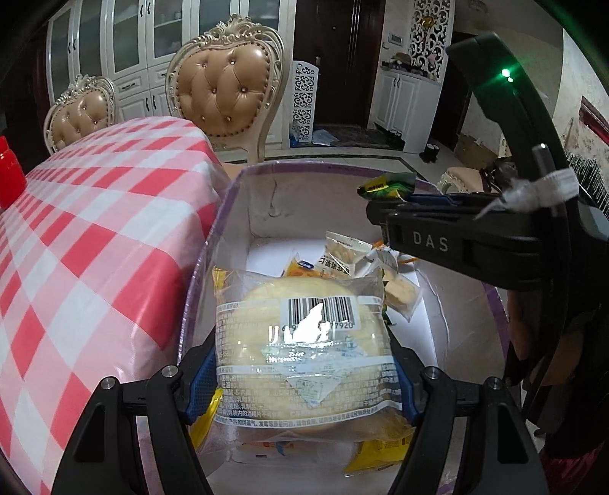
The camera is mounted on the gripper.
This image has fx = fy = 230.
> what depth is the surface at (274, 237) at
Use cm. Number only.
31
> depth of the surface at (282, 202)
Use cm. Number only.
27
> The surface at (332, 177) is how far from the camera? Use cm. Number only.
25
> Measure the surface at (434, 115) to the surface at (274, 237), straight line. Use cm. Number only.
259
> what is distance of the surface at (286, 121) to the camera
Use cm. Number only.
180
> What is the Euclidean distance between the surface at (202, 164) and the surface at (332, 177)? Use cm. Number only.
15
> Checking: how far is the surface at (202, 164) from my camera right now? Use cm. Number only.
24
